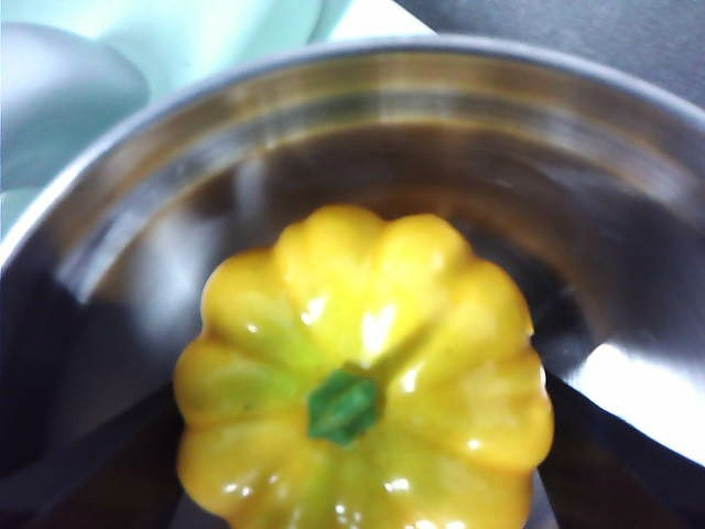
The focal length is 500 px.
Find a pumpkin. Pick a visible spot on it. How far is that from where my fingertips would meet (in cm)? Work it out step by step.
Where the fingertips would meet: at (365, 382), depth ≈ 12.3 cm
Pumpkin: at (364, 386), depth ≈ 8.2 cm
Forward = object depth − fingertip depth = 8.2 − 12.3 = -4.1 cm
Right of the fingertips ≈ 0.0 cm
Down from the fingertips ≈ -0.9 cm
Total distance = √(forward² + right² + down²) = √((-4.1)² + 0.0² + (-0.9)²) = 4.2 cm
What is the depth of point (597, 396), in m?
0.137
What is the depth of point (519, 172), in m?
0.130
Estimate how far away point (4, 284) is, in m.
0.091
